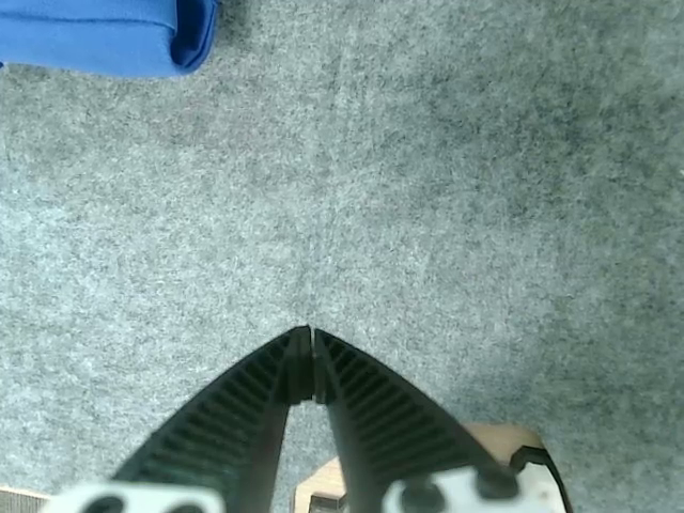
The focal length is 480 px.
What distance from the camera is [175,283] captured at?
22.7cm

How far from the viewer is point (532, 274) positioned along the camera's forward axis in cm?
21.6

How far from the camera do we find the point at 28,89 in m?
0.207

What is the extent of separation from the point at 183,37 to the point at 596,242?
0.184m

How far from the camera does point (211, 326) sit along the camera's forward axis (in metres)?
0.231

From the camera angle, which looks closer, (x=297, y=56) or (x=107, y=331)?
(x=297, y=56)

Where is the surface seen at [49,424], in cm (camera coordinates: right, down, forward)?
(-15.1, 8.7, 25.1)

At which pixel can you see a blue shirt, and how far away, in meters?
(106, 33), 0.153 meters

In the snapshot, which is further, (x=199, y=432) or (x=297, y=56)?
(x=297, y=56)

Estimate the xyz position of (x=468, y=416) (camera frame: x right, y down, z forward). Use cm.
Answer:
(6.2, 7.6, 23.3)

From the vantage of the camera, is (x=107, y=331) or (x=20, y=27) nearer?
(x=20, y=27)

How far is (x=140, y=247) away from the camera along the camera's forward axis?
0.223 meters

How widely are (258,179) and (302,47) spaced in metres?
0.057

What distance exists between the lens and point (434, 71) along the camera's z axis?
0.196 m

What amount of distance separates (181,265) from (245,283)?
1.21 inches

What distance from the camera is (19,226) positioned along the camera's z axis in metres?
0.224

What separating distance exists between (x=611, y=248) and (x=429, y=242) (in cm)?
7.9

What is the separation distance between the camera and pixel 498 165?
0.204 m
